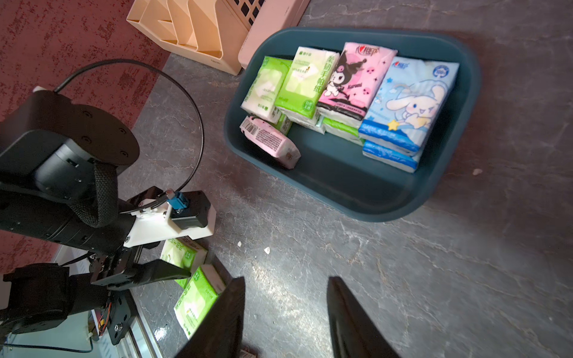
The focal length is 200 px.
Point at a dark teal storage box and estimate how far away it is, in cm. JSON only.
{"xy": [377, 193], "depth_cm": 22.1}
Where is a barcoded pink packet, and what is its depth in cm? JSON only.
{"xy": [259, 132], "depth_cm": 25.0}
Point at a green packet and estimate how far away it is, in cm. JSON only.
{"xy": [206, 286], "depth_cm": 27.1}
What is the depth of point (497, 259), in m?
0.170
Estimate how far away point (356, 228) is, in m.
0.227
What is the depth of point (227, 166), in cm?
34.2
